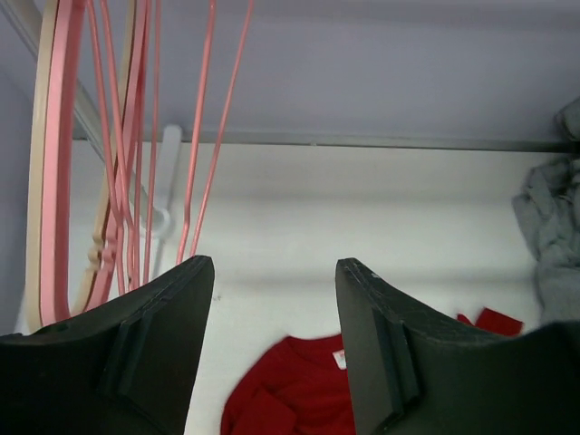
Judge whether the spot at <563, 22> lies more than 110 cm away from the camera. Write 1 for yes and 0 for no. 0
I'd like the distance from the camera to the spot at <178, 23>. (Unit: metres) 0.469 m
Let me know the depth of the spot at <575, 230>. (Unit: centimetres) 59.5 cm
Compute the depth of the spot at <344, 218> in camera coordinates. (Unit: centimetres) 62.7 cm
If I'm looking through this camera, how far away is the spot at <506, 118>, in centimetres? 66.9 cm
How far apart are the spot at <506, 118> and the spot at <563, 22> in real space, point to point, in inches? 8.0 in
